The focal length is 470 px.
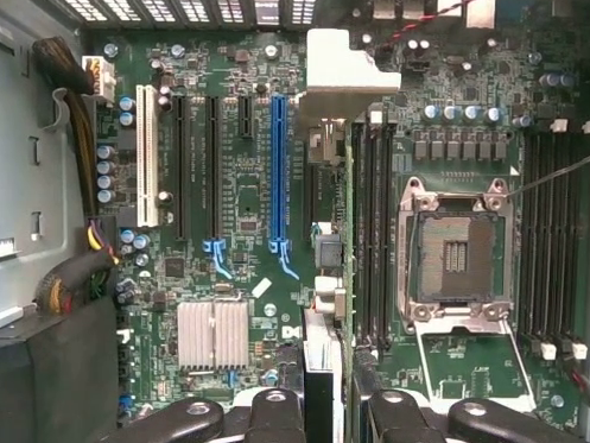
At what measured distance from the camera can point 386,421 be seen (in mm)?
99

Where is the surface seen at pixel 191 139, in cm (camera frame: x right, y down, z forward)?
(-6.5, -5.2, 29.6)

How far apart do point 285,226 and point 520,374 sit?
0.615 ft

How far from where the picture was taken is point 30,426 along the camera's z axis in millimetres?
186

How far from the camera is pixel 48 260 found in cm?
25.1

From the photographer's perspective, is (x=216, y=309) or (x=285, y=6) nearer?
(x=285, y=6)

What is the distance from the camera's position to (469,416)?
0.100m

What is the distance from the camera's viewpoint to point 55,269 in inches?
9.36

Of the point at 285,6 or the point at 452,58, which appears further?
the point at 452,58

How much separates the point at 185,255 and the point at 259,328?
0.219 feet

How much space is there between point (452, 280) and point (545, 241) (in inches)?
2.63

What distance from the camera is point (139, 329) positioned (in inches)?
11.85

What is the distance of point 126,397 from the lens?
302 mm

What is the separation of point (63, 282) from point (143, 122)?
0.106 m

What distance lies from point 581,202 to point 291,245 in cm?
19.4

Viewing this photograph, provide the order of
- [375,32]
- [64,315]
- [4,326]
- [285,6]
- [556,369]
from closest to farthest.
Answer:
[4,326] < [64,315] < [285,6] < [375,32] < [556,369]

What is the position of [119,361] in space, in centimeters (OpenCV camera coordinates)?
(-11.3, 9.1, 30.0)

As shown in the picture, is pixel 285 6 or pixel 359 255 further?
pixel 359 255

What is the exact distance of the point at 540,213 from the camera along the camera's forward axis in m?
0.302

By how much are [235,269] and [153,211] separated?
0.062 m

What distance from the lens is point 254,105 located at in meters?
0.297

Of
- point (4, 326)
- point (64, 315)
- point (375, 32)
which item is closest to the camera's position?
point (4, 326)

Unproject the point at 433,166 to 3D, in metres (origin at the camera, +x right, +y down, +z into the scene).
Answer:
(0.090, -0.035, 0.301)
